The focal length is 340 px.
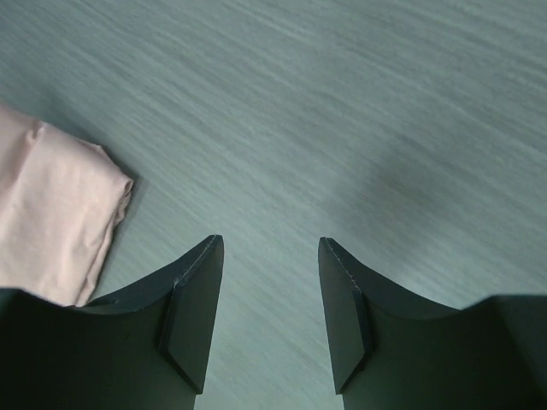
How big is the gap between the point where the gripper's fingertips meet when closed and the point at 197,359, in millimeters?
58

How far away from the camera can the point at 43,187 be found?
0.347 m

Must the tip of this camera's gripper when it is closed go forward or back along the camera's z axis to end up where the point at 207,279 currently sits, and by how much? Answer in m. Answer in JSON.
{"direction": "back", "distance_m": 0.033}

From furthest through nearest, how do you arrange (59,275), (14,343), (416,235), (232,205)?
(59,275) → (232,205) → (416,235) → (14,343)

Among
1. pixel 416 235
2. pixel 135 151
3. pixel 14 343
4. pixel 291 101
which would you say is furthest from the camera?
pixel 135 151

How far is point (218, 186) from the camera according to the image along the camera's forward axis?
11.66 inches

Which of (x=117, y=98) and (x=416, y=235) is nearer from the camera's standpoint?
(x=416, y=235)

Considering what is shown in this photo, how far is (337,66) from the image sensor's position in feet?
0.823

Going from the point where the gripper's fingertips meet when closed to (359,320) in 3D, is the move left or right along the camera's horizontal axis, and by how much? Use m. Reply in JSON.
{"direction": "right", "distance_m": 0.023}

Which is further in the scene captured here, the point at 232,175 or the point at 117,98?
the point at 117,98

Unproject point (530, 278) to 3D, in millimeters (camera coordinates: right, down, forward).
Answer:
(164, 48, 212)

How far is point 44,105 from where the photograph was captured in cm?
37.8

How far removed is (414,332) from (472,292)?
8.39 inches

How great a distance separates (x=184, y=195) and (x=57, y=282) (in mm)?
206

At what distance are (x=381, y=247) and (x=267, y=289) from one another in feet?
0.334

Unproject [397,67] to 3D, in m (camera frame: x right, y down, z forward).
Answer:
(0.086, -0.097, 0.235)

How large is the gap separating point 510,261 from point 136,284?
229 mm

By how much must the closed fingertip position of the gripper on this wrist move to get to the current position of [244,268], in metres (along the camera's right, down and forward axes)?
(-0.024, 0.038, 0.142)

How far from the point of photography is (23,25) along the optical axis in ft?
1.257

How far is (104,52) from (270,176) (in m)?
0.224

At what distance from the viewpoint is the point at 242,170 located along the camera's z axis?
0.939ft

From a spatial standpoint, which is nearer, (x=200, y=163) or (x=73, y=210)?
(x=200, y=163)

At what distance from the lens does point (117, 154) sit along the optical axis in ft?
1.114

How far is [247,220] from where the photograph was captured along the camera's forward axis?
0.287m

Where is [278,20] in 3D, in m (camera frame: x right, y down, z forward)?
(0.003, -0.147, 0.266)

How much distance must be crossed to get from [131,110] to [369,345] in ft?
1.079

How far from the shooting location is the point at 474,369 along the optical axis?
0.131 ft
